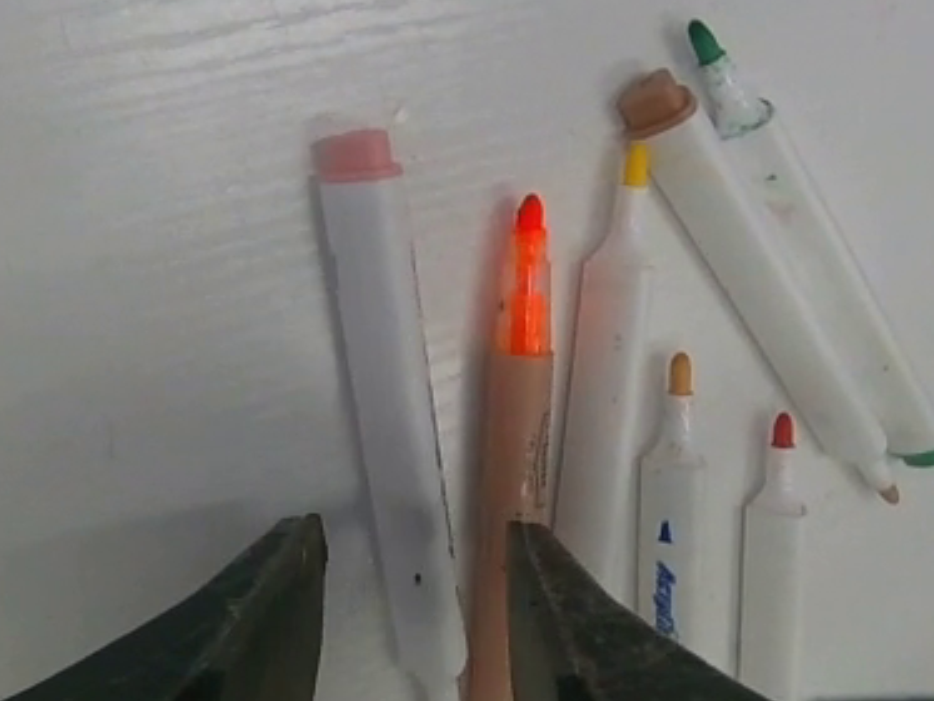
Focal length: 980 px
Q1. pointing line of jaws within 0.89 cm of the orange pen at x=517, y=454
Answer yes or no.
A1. no

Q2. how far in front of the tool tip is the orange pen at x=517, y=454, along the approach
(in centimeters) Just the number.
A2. 2.2

